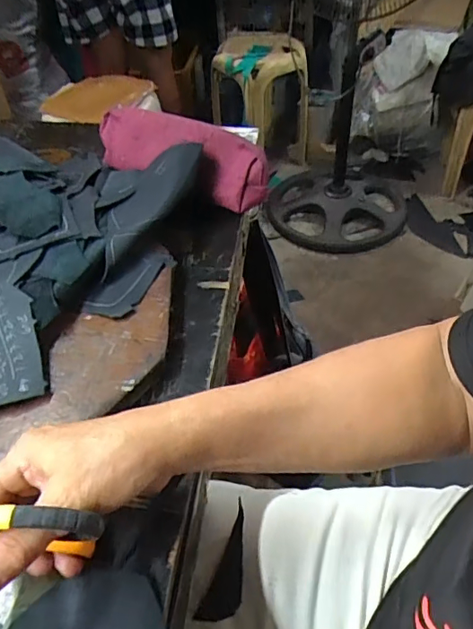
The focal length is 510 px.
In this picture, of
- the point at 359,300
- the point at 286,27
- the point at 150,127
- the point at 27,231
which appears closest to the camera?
the point at 27,231

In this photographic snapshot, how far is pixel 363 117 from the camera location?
1764mm

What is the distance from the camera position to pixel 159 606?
308 mm

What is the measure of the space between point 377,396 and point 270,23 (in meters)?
2.37

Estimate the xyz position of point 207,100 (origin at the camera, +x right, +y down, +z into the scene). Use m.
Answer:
(-0.140, -1.052, 2.493)

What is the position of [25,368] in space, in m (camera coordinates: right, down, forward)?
(-0.162, 0.042, 0.399)

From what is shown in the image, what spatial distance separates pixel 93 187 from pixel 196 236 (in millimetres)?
153

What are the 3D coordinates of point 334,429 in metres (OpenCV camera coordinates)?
(0.060, 0.070, 0.315)

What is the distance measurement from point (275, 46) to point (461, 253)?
948 millimetres

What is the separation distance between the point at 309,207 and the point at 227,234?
1.21 meters

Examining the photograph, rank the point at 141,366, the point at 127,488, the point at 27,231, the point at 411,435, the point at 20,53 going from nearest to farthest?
the point at 127,488
the point at 411,435
the point at 141,366
the point at 27,231
the point at 20,53

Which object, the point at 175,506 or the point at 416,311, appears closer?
the point at 175,506

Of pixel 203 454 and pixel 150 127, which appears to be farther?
pixel 150 127

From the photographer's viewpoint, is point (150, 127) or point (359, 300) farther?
point (359, 300)

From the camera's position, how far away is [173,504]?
35.2cm

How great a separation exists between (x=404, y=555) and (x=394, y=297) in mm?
1128

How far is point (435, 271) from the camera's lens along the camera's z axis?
1486 millimetres

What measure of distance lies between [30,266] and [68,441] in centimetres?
22.0

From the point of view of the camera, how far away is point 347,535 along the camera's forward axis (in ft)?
1.32

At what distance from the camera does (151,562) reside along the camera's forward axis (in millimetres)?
323

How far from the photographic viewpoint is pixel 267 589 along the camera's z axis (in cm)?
39.4

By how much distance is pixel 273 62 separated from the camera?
1.65 m

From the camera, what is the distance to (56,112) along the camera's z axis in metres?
1.26
